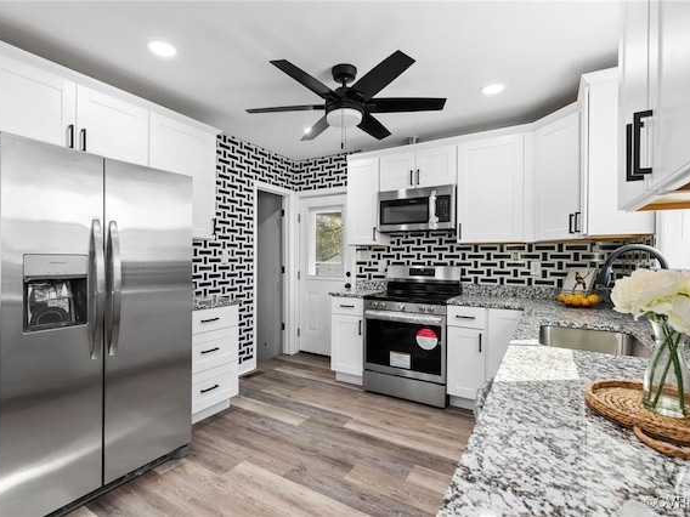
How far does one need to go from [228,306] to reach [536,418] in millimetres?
2397

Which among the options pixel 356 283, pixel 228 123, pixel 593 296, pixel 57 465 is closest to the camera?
pixel 57 465

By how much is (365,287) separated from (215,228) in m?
1.77

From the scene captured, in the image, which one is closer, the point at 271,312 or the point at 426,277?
the point at 426,277

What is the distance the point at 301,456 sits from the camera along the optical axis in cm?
225

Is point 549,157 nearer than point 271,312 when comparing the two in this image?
Yes

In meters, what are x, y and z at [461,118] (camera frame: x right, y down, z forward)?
(1.03, -1.26, 3.23)

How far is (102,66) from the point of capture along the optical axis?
7.49 ft

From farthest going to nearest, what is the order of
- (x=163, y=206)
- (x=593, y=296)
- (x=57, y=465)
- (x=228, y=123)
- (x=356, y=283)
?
(x=356, y=283)
(x=228, y=123)
(x=593, y=296)
(x=163, y=206)
(x=57, y=465)

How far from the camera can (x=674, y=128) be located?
641 millimetres

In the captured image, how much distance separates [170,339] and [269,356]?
2.49 meters

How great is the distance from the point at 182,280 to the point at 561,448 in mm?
2054

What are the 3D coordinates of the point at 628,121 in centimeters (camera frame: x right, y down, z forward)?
(80, -39, 104)

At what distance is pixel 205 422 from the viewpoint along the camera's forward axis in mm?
2662

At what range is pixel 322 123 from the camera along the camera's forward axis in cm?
239

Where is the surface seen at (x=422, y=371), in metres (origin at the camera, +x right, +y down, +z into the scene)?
(0.65, 0.97, 3.08)

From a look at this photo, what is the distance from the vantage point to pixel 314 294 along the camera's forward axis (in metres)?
4.57

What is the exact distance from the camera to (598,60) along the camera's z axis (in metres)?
2.28

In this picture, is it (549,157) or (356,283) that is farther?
(356,283)

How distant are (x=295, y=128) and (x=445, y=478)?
3031 mm

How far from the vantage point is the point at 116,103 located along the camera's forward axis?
2341 mm

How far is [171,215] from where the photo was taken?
2101 millimetres

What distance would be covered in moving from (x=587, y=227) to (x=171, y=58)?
291 centimetres
